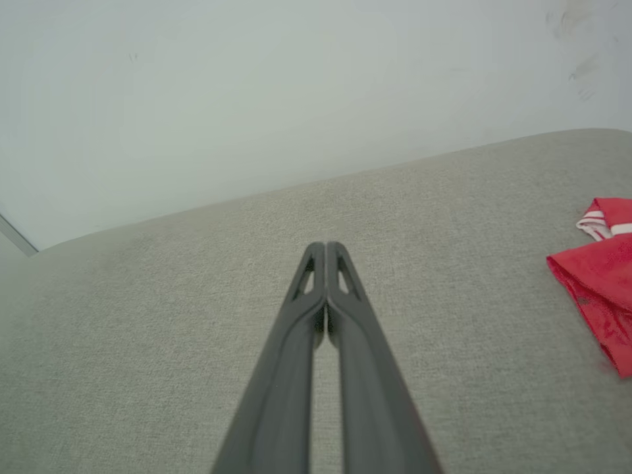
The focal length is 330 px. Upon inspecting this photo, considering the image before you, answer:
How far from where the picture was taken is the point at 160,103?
64.2 cm

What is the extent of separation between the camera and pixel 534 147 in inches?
15.97

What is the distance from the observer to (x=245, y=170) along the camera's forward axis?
0.70 m

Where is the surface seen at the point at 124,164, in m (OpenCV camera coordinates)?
(-0.439, -0.166, 0.741)

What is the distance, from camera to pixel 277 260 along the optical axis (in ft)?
1.16

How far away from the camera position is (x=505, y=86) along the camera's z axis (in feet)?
1.79

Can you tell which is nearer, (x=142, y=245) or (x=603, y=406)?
(x=603, y=406)

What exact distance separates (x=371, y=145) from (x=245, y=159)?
0.879 ft

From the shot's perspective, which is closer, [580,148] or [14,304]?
[580,148]

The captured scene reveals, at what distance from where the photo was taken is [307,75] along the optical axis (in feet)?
1.89

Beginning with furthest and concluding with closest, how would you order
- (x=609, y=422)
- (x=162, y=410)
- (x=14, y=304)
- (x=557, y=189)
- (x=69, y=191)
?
(x=69, y=191) > (x=14, y=304) > (x=557, y=189) > (x=162, y=410) > (x=609, y=422)

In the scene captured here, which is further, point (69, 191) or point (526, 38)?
point (69, 191)

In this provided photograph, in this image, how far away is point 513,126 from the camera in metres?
0.58

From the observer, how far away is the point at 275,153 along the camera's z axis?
0.67 metres

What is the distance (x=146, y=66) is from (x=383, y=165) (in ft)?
1.62

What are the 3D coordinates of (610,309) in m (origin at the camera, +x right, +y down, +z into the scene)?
(0.192, 0.048, 0.201)

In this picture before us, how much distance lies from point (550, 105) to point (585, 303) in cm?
49.9

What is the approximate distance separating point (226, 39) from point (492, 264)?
22.00 inches

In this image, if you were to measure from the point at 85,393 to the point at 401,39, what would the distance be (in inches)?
24.94

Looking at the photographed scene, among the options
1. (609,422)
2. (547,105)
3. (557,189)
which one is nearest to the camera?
(609,422)

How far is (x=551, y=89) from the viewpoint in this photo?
1.769 ft

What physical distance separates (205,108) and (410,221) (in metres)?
0.49

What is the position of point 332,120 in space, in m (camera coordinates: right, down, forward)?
(0.033, -0.226, 0.619)
